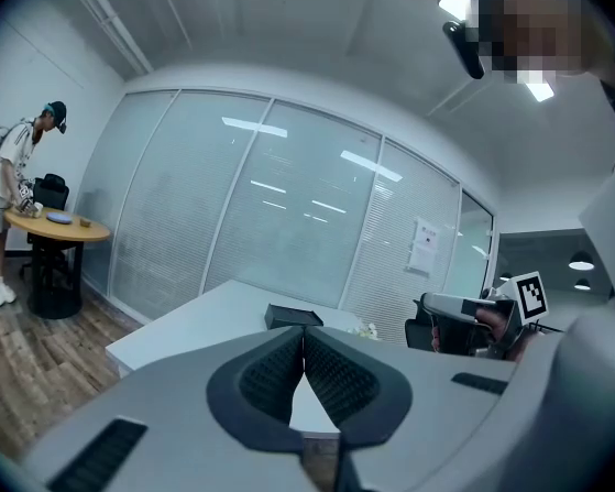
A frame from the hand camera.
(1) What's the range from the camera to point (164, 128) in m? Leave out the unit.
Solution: 1.19
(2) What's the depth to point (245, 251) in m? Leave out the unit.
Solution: 1.28
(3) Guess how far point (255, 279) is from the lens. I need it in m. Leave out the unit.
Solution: 1.28
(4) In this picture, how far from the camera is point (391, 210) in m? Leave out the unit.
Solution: 1.43
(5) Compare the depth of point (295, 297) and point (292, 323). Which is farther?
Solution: point (295, 297)
